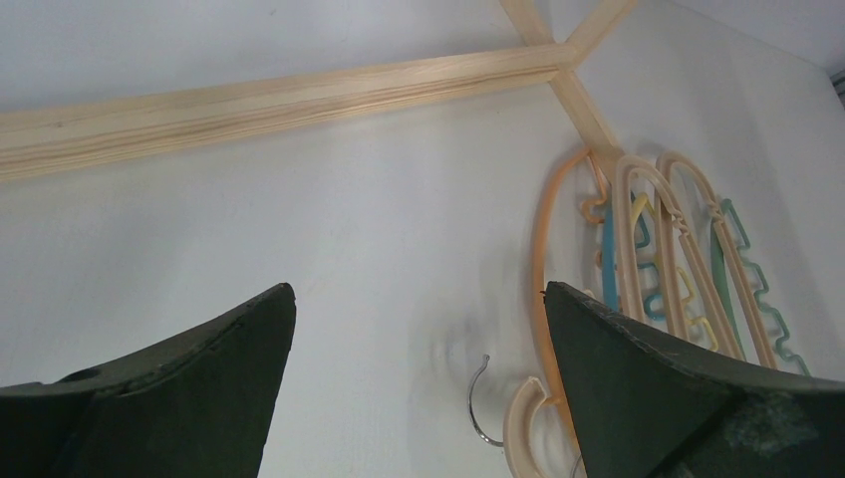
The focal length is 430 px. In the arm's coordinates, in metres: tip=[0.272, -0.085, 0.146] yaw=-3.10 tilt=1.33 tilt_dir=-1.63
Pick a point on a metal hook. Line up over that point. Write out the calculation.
Metal hook: at (497, 443)
Going straight down, the gripper lands at: (340, 356)
Offset right in the picture ≈ 0.098 m
Offset up in the picture ≈ -0.051 m
Picture right, in the arm's axes = (cos(yaw), sin(yaw)) = (cos(-3.10), sin(-3.10)) = (-0.999, -0.042)
Picture up, in the arm's axes = (-sin(yaw), cos(yaw)) = (0.042, -0.999)
Move = offset right * picture right + offset up * picture up = 0.098 * (-0.999, -0.042) + (-0.051) * (0.042, -0.999) = (-0.100, 0.047) m
Goal = tip + move = (0.272, -0.085) + (-0.100, 0.047) = (0.172, -0.038) m
Distance to move = sqrt((-0.100)^2 + 0.047^2) = 0.110 m
Already lined up (within 0.02 m)? 0.110 >= 0.02, so no
